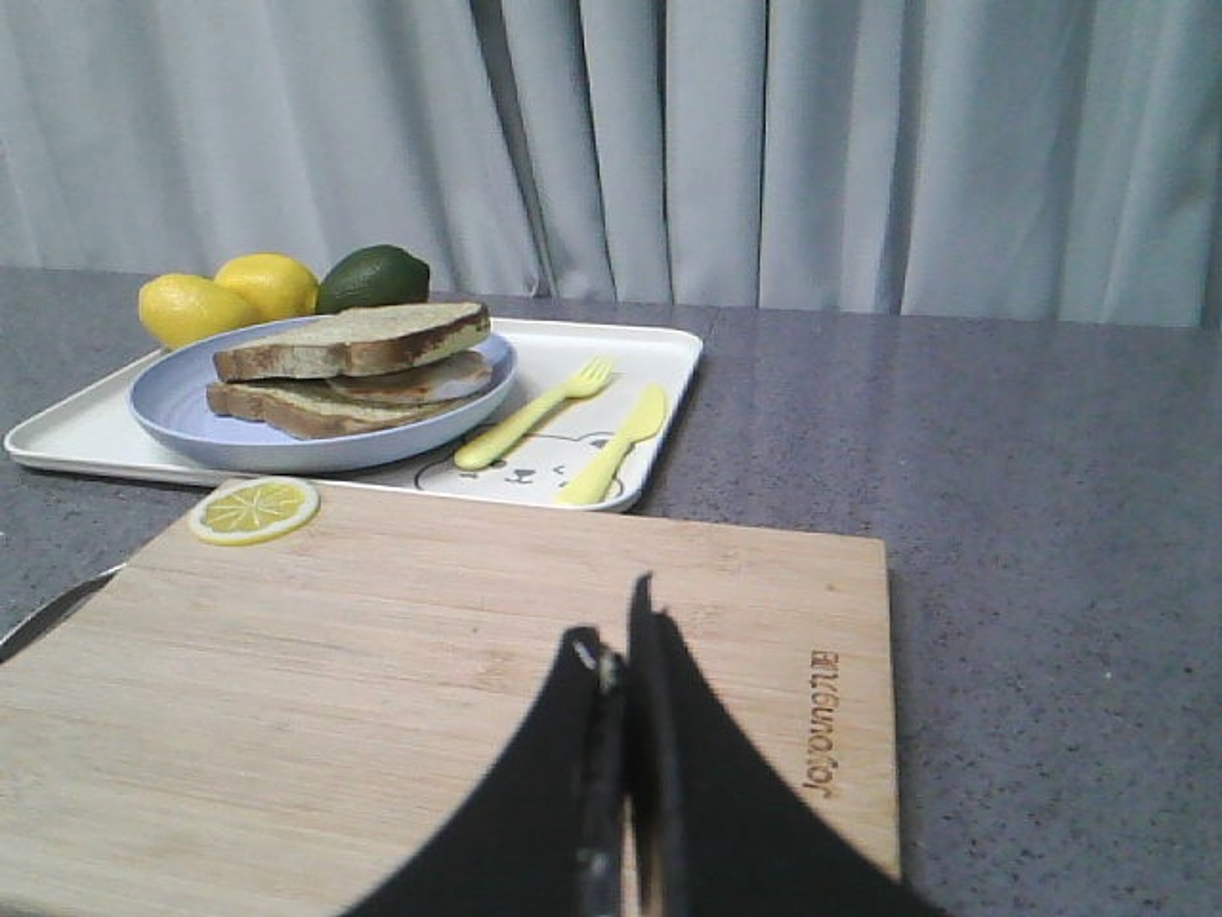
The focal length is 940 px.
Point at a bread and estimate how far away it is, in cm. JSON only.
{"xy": [384, 339], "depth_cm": 50.3}
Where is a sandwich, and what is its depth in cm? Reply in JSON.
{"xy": [358, 371], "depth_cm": 50.7}
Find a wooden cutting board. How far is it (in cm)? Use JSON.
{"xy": [243, 734], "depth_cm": 32.1}
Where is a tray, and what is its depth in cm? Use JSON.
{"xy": [86, 434], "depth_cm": 57.2}
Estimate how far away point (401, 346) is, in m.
0.506
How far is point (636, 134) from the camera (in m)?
0.728
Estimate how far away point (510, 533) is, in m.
0.431
